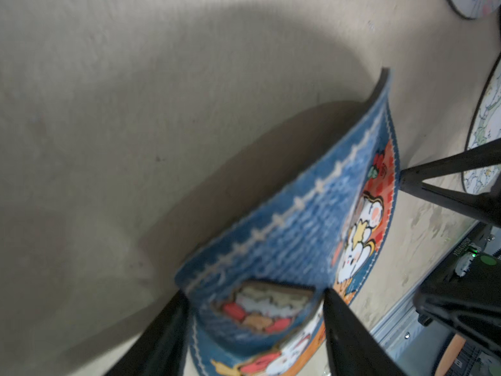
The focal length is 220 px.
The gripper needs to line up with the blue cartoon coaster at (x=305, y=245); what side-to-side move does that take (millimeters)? Right: 14 mm
